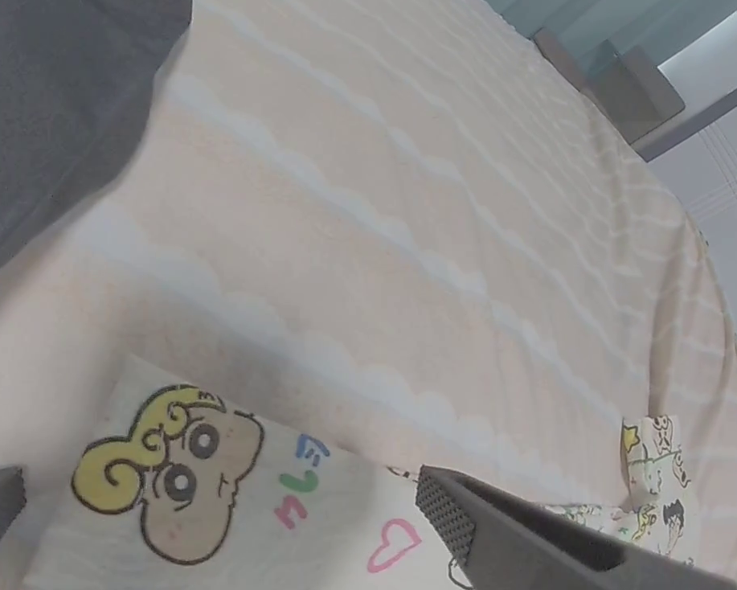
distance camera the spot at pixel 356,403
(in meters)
0.148

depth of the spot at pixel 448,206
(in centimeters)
25.0

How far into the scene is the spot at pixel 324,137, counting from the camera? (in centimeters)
19.4

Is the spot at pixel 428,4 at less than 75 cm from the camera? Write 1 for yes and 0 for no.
1

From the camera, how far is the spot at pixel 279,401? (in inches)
4.9

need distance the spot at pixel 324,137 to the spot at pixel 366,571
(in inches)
7.1

